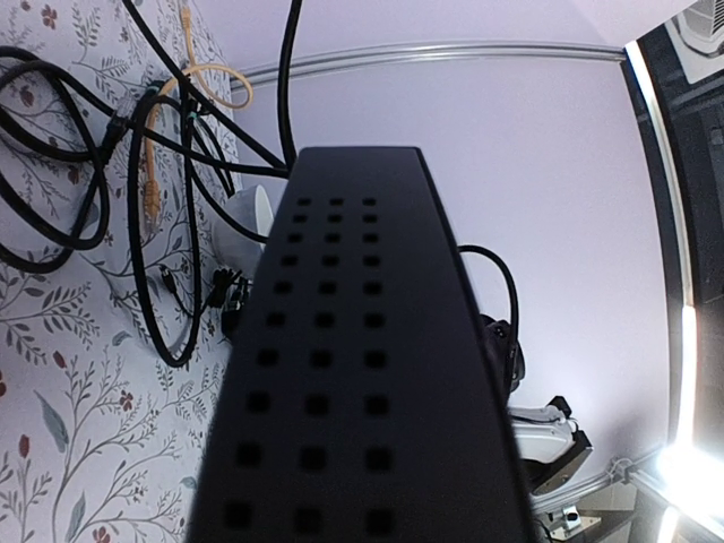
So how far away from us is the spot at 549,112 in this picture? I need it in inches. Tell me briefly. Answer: Close to 28.7 inches.
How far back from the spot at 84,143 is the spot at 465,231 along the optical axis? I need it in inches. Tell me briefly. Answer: Around 21.0 inches, I think.
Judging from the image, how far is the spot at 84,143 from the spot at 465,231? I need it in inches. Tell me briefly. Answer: They're about 25.7 inches apart.
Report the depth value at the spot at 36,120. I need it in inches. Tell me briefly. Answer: It's about 5.6 inches away.
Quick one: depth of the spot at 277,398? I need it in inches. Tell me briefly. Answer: Around 1.4 inches.
